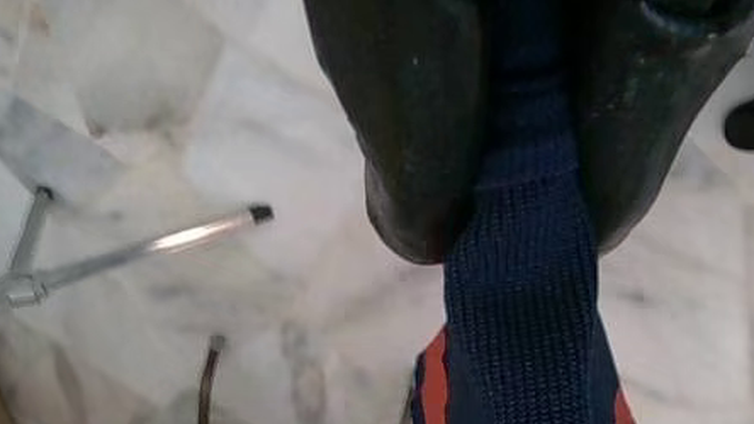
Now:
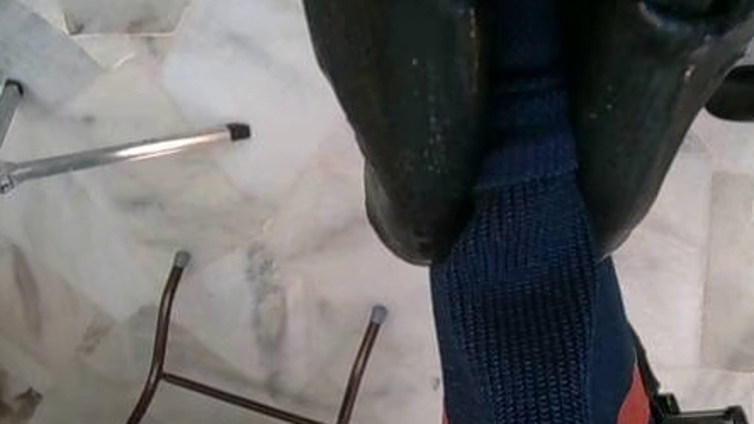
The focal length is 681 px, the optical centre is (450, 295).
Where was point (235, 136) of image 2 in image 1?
[257, 218]
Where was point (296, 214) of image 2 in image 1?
[324, 288]
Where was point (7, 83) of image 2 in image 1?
[37, 191]
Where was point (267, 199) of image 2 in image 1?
[295, 276]
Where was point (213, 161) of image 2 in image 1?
[238, 245]
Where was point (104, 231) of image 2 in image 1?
[139, 322]
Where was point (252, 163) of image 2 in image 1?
[277, 243]
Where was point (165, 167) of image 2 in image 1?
[193, 254]
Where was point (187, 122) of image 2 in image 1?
[211, 209]
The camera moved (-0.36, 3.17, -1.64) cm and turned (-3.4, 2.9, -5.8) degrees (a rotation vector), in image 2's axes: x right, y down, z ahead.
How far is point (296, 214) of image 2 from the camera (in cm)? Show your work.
Same point in image 1: (324, 288)
Lens distortion: small
Corrected for the turn = (324, 288) rotated by (3.4, -2.9, 5.8) degrees = (291, 233)
Parallax in y = 233 - 214 = 19 px
Pixels from centre = 233 - 295 = -62 px
Depth = (focal length · move down - pixels from centre · move ahead) / parallax = (681 · 3.17 - (-62) · (-1.64)) / 19 = (2158.77 - 101.68) / 19 = 2057.09 / 19 = 108.3 cm
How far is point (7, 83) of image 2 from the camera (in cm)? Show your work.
Same point in image 1: (37, 191)
Lens distortion: small
Corrected for the turn = (37, 191) rotated by (3.4, -2.9, 5.8) degrees = (-2, 100)
Parallax in y = 100 - 83 = 17 px
Pixels from centre = 100 - 295 = -195 px
Depth = (focal length · move down - pixels from centre · move ahead) / parallax = (681 · 3.17 - (-195) · (-1.64)) / 17 = (2158.77 - 319.8) / 17 = 1838.97 / 17 = 108.2 cm
